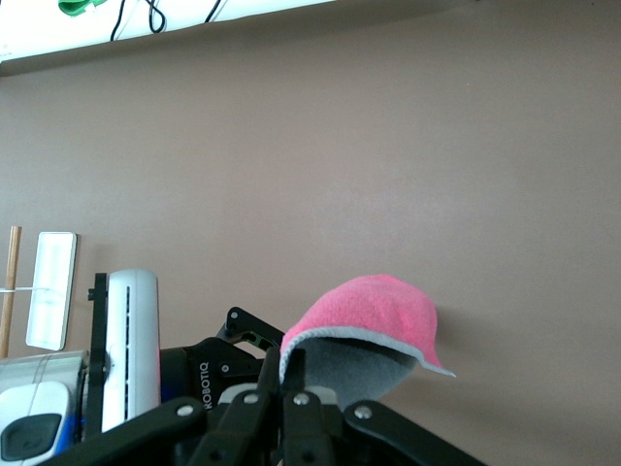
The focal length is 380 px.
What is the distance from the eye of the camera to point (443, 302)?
0.505 metres

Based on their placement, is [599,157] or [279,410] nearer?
[279,410]

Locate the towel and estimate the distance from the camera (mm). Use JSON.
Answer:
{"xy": [374, 325], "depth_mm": 154}

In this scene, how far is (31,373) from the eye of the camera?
207 millimetres

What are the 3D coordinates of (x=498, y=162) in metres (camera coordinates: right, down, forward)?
(0.248, -0.096, 0.499)

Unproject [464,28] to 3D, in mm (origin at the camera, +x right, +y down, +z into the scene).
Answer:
(217, -296, 535)

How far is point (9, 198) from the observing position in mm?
883

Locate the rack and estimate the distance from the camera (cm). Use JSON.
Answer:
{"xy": [14, 264], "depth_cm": 82.2}

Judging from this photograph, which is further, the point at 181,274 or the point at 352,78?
the point at 181,274

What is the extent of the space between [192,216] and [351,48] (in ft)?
1.291

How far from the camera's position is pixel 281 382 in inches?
5.13

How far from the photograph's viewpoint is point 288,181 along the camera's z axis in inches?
24.11

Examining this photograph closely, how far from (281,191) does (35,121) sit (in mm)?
687

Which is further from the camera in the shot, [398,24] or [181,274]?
[181,274]

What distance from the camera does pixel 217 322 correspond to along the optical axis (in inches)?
24.90

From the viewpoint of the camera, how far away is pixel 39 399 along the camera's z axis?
197 mm

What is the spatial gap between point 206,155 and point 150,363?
51.5cm

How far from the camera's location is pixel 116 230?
74.2cm

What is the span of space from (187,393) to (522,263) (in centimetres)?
42.0
